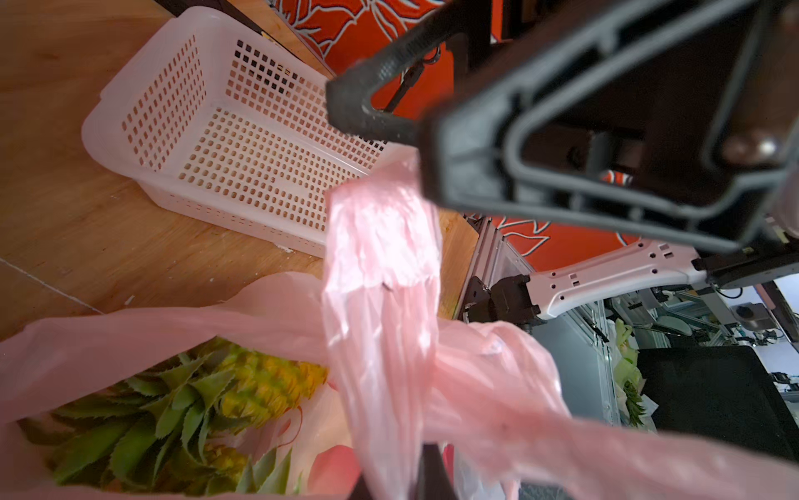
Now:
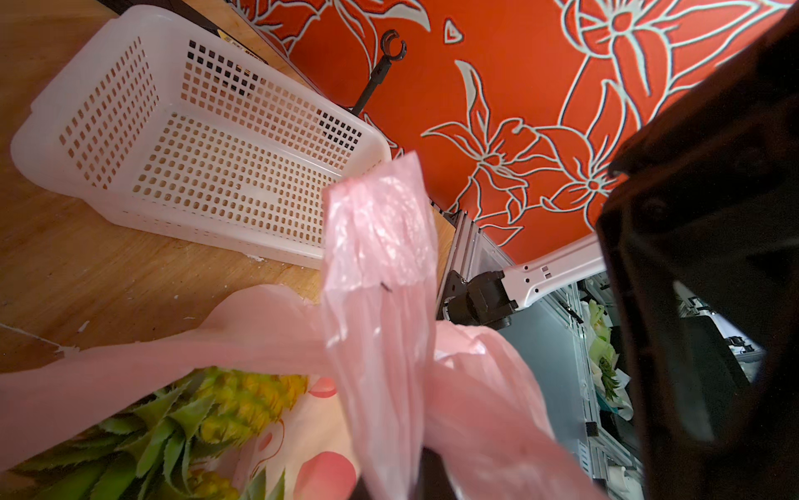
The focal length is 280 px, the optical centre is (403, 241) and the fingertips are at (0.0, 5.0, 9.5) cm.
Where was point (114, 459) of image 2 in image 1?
[139, 418]
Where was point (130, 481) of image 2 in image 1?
[152, 441]
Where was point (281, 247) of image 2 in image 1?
[311, 238]
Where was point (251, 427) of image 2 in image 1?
[269, 408]
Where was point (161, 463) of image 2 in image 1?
[180, 429]
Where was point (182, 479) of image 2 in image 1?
[198, 447]
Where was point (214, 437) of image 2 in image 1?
[232, 413]
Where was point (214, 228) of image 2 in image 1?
[250, 217]
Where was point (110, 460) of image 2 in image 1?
[136, 418]
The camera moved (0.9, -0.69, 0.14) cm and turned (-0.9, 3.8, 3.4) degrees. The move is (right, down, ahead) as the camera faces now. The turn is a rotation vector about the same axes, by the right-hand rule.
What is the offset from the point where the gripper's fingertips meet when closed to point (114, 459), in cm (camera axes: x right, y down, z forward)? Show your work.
Match in image 1: (139, 418)
Lens distortion: small, but non-square pixels can throw off triangulation
Depth: about 18.2 cm
Right of the camera: about -18.8 cm
Down from the camera: about 13.2 cm
From the fingertips = (right, down, depth) - fingertips = (-18.8, 13.2, 18.2) - (0.0, 5.0, 9.5) = (-18.8, 8.2, 8.7) cm
Between the fingers? no
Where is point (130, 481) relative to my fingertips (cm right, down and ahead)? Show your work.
Match in image 1: (152, 441)
Lens distortion: small, but non-square pixels can throw off triangulation
Depth: about 17.6 cm
Right of the camera: about -17.2 cm
Down from the camera: about 14.1 cm
From the fingertips = (right, down, depth) - fingertips = (-17.2, 14.1, 17.6) - (0.0, 5.0, 9.5) = (-17.2, 9.1, 8.1) cm
Between the fingers? no
